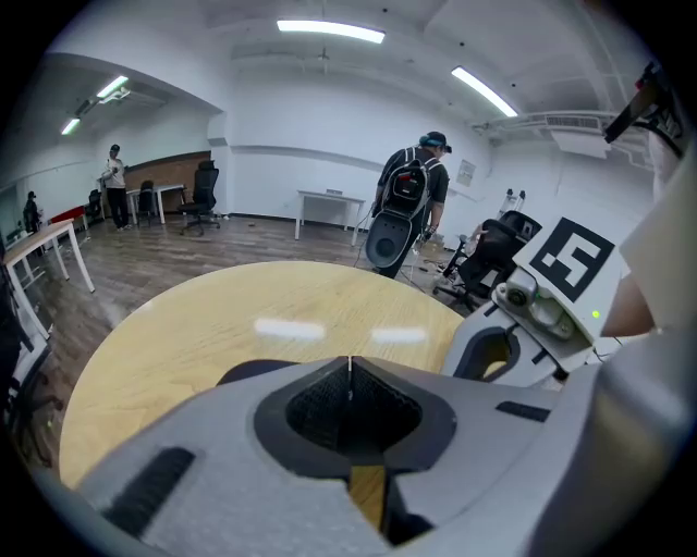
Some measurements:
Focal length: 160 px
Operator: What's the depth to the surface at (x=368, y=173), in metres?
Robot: about 3.000 m
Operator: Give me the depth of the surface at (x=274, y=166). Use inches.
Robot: about 108.2 in
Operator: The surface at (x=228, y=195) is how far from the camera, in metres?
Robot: about 2.868 m
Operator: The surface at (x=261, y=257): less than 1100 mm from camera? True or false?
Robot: false
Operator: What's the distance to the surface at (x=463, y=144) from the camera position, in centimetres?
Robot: about 267.5 cm
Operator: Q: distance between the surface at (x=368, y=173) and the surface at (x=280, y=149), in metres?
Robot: about 1.807 m
